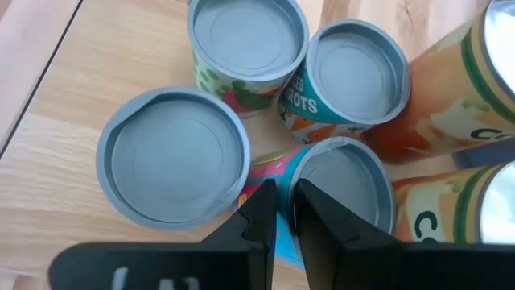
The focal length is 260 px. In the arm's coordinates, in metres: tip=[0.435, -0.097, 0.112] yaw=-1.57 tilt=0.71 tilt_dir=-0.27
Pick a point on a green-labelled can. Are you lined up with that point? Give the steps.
Green-labelled can: at (245, 39)
Spot straight below the gripper: (258, 203)
Error right in the picture ~ -0.020 m
Error up in the picture ~ 0.079 m
Picture right, in the arm's axes = (cos(yaw), sin(yaw)) = (cos(-1.57), sin(-1.57)) = (0.001, -1.000)
Picture up, in the arm's axes = (-sin(yaw), cos(yaw)) = (1.000, 0.001)
Move = error right * picture right + error up * picture up = -0.020 * (0.001, -1.000) + 0.079 * (1.000, 0.001) = (0.079, 0.020) m
Target = tip + move = (0.435, -0.097) + (0.079, 0.020) = (0.514, -0.077) m
Length of the move = sqrt(0.079**2 + 0.020**2) = 0.081 m
Lined up (within 0.02 m)? 0.081 >= 0.02, so no
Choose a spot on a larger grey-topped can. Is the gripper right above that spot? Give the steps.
Larger grey-topped can: at (172, 163)
Spot straight below the gripper: (258, 203)
Error right in the picture ~ -0.050 m
Error up in the picture ~ 0.012 m
Picture right, in the arm's axes = (cos(yaw), sin(yaw)) = (cos(-1.57), sin(-1.57)) = (0.001, -1.000)
Picture up, in the arm's axes = (-sin(yaw), cos(yaw)) = (1.000, 0.001)
Move = error right * picture right + error up * picture up = -0.050 * (0.001, -1.000) + 0.012 * (1.000, 0.001) = (0.012, 0.050) m
Target = tip + move = (0.435, -0.097) + (0.012, 0.050) = (0.447, -0.047) m
Length of the move = sqrt(0.012**2 + 0.050**2) = 0.051 m
Lined up (within 0.02 m)? 0.051 >= 0.02, so no
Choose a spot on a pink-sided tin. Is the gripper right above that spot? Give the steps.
Pink-sided tin: at (342, 189)
Spot straight below the gripper: (258, 203)
Error right in the picture ~ 0.028 m
Error up in the picture ~ 0.002 m
Picture right, in the arm's axes = (cos(yaw), sin(yaw)) = (cos(-1.57), sin(-1.57)) = (0.001, -1.000)
Picture up, in the arm's axes = (-sin(yaw), cos(yaw)) = (1.000, 0.001)
Move = error right * picture right + error up * picture up = 0.028 * (0.001, -1.000) + 0.002 * (1.000, 0.001) = (0.002, -0.028) m
Target = tip + move = (0.435, -0.097) + (0.002, -0.028) = (0.437, -0.125) m
Length of the move = sqrt(0.002**2 + (-0.028)**2) = 0.028 m
Lined up (within 0.02 m)? 0.028 >= 0.02, so no
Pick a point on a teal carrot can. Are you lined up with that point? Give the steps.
Teal carrot can: at (356, 74)
Spot straight below the gripper: (258, 203)
Error right in the picture ~ 0.044 m
Error up in the picture ~ 0.067 m
Picture right, in the arm's axes = (cos(yaw), sin(yaw)) = (cos(-1.57), sin(-1.57)) = (0.001, -1.000)
Picture up, in the arm's axes = (-sin(yaw), cos(yaw)) = (1.000, 0.001)
Move = error right * picture right + error up * picture up = 0.044 * (0.001, -1.000) + 0.067 * (1.000, 0.001) = (0.067, -0.044) m
Target = tip + move = (0.435, -0.097) + (0.067, -0.044) = (0.502, -0.141) m
Length of the move = sqrt(0.067**2 + (-0.044)**2) = 0.080 m
Lined up (within 0.02 m)? 0.080 >= 0.02, so no
